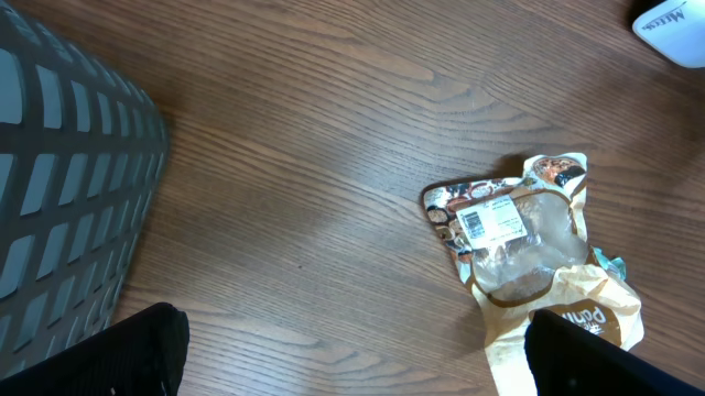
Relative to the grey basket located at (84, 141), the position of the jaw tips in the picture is lower.
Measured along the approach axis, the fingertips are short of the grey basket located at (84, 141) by 8.7 cm.
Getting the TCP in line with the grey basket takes 12.4 cm to the left and 2.5 cm up.
